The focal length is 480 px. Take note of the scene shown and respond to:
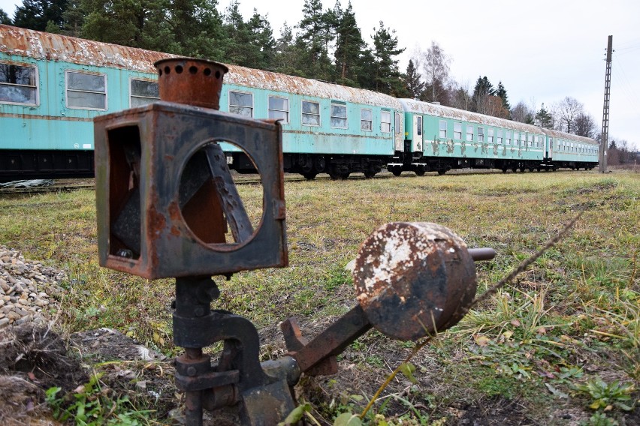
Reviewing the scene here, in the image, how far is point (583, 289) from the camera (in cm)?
249

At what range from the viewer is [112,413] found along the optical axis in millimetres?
1552

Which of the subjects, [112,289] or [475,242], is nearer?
[112,289]

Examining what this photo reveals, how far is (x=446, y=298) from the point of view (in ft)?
3.99

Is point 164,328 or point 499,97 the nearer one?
point 164,328

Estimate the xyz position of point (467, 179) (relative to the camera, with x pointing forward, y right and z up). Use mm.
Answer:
(14695, 4539, 1028)

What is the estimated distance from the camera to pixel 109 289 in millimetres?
3203

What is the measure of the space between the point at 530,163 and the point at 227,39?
2119 centimetres

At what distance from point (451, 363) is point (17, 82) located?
10.3m

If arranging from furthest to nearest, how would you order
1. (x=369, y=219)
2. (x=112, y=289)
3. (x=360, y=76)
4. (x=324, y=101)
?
(x=360, y=76) → (x=324, y=101) → (x=369, y=219) → (x=112, y=289)

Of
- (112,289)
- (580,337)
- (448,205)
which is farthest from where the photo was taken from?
(448,205)

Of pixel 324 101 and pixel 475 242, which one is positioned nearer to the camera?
pixel 475 242

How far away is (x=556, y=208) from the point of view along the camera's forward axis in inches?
255

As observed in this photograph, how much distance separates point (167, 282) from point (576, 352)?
2634mm

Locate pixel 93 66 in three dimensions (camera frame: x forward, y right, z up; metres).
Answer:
(10.21, -4.84, 3.14)

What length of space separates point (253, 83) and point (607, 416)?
41.6 ft

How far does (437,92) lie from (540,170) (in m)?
18.4

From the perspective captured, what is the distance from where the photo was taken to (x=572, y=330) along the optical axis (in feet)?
7.11

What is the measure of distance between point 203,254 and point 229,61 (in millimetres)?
32193

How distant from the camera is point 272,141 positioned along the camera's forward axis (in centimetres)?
143

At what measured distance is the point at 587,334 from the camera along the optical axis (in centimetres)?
212

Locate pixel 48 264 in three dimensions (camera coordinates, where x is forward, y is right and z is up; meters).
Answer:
(3.76, -2.14, -0.41)

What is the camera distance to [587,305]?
236 cm
